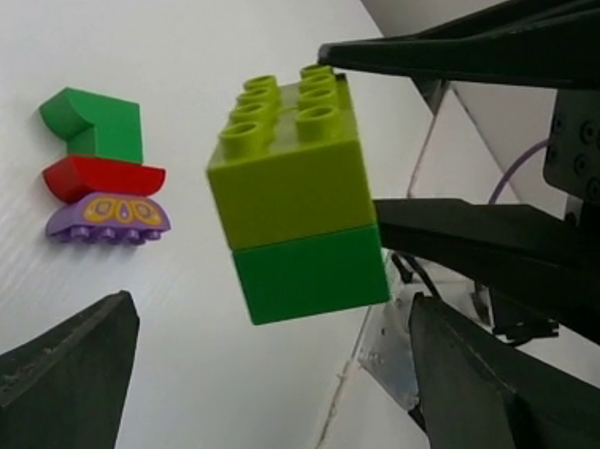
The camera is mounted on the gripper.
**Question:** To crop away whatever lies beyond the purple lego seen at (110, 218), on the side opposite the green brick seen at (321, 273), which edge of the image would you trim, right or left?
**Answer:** left

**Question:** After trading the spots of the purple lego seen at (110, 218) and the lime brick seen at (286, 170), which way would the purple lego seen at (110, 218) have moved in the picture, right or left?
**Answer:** right

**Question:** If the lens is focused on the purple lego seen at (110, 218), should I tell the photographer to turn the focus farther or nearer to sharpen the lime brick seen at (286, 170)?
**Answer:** nearer

